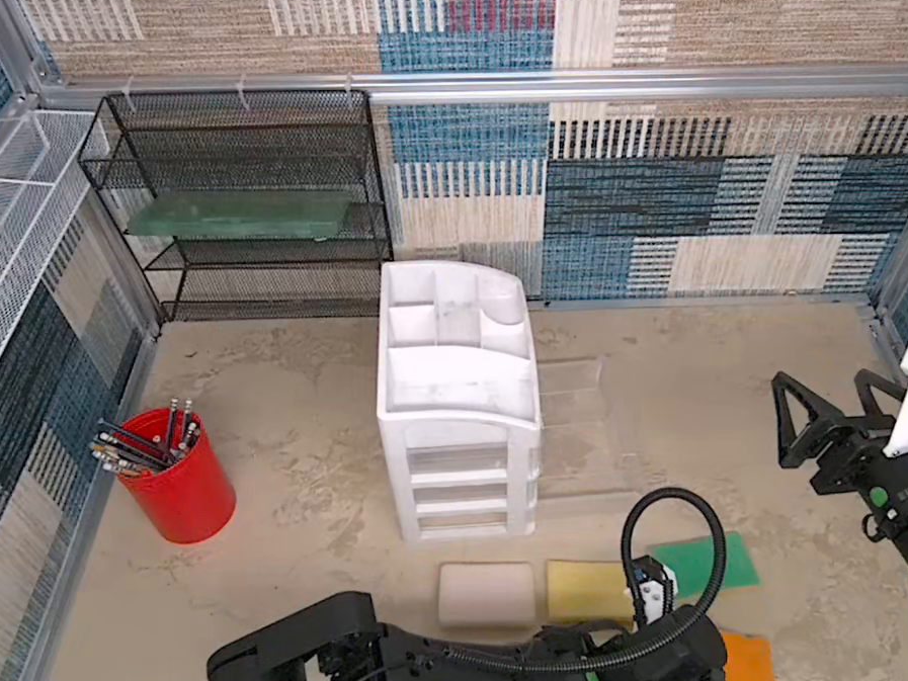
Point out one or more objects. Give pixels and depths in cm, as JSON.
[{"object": "green board on shelf", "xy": [321, 219], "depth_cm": 95.1}]
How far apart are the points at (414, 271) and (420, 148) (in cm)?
23.4
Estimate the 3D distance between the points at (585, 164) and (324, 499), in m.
0.59
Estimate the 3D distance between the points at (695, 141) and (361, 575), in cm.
73.0
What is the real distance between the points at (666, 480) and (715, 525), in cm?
37.9
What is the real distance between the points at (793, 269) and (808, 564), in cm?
50.7
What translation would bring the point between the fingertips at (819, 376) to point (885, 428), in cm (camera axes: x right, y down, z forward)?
1.0, 3.9, -9.3
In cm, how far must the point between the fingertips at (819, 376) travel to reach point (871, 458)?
10.3
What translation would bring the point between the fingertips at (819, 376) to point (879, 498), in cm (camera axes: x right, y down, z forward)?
0.7, 9.2, -8.8
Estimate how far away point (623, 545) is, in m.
0.75
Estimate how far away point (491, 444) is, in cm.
83.1
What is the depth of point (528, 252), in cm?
119.8
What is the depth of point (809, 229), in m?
1.18
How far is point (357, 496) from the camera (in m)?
1.02
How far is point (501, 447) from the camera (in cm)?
82.3
